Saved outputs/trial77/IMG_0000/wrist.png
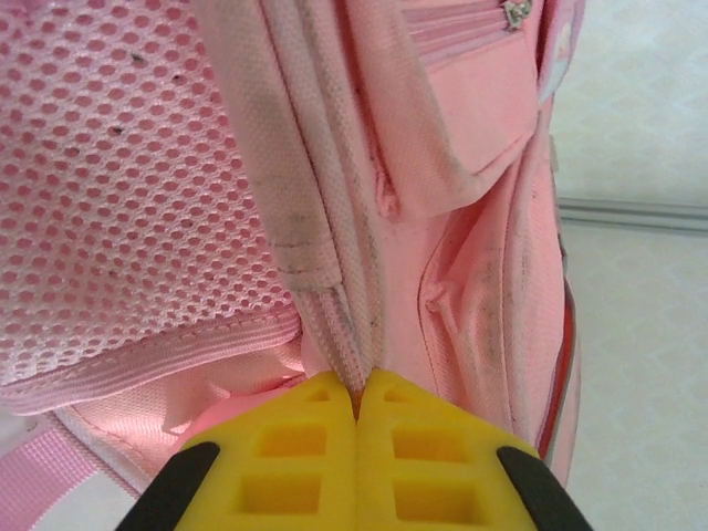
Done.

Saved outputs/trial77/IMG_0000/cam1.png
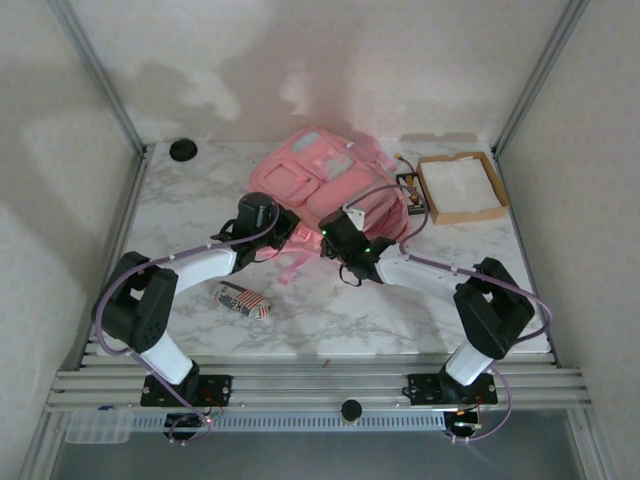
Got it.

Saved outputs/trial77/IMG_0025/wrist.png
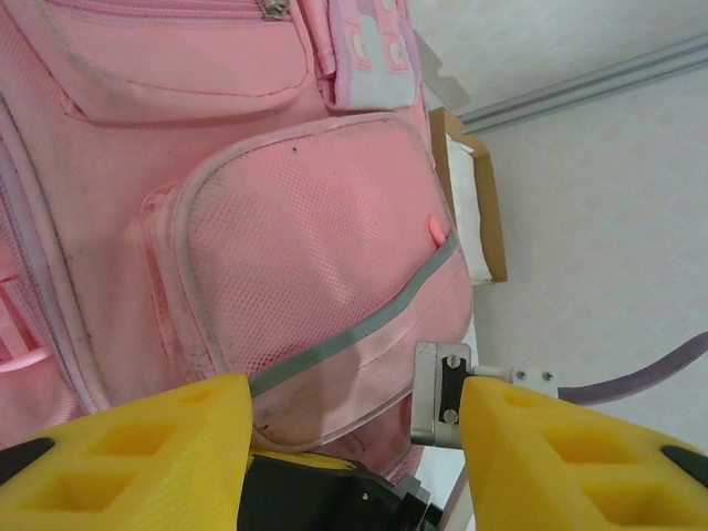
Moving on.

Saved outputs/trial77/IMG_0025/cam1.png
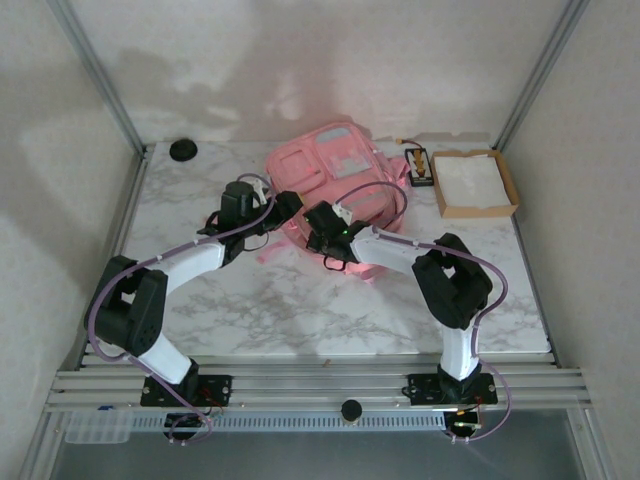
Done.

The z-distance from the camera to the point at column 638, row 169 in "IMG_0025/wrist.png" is 633 mm.
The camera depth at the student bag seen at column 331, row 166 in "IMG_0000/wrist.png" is 76 mm.
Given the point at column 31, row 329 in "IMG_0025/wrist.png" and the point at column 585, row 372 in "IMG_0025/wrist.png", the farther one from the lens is the point at column 585, row 372 in "IMG_0025/wrist.png".
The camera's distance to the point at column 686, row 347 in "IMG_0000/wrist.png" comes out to 605 mm.
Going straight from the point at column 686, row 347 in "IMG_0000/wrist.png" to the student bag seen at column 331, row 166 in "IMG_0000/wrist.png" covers 725 mm.
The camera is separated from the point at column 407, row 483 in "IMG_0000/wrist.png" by 57 mm.
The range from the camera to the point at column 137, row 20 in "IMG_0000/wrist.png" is 72 mm.
